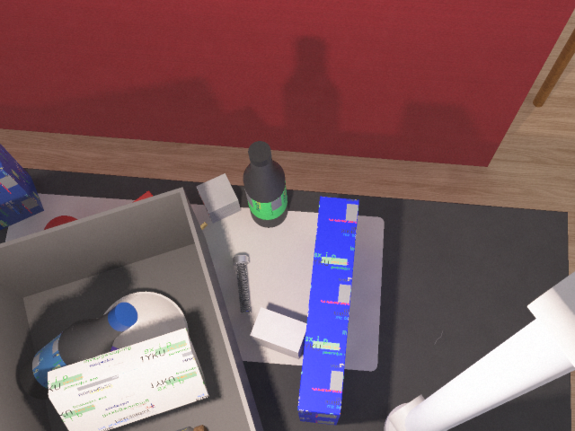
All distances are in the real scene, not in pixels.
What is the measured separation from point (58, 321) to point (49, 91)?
2.606 ft

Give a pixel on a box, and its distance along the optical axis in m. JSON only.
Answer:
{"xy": [128, 383], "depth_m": 0.921}

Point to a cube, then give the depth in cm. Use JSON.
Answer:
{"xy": [218, 197], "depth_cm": 118.8}

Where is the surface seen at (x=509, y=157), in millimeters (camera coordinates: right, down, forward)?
(566, -147, 1969)

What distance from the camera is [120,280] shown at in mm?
1199

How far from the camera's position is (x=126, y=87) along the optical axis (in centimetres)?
174.5

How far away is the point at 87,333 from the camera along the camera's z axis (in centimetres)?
92.2

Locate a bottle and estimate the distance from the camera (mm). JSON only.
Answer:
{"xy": [265, 187], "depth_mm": 1074}

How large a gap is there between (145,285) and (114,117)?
0.816 meters

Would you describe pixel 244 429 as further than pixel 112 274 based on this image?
No

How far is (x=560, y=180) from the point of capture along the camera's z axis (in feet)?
6.382

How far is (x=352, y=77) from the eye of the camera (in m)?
1.601

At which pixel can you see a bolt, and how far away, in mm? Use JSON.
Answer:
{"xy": [243, 282], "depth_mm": 1176}

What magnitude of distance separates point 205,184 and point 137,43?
0.499m

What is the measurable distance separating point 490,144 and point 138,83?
0.830m

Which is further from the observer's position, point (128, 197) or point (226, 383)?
point (128, 197)

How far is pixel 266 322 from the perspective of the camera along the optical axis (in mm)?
1107

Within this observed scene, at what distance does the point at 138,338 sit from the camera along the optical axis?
1.164m

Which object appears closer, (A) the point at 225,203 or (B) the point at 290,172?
(A) the point at 225,203

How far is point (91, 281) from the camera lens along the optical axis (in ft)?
3.936

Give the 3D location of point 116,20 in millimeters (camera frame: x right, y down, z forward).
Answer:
(-328, -374, 1483)
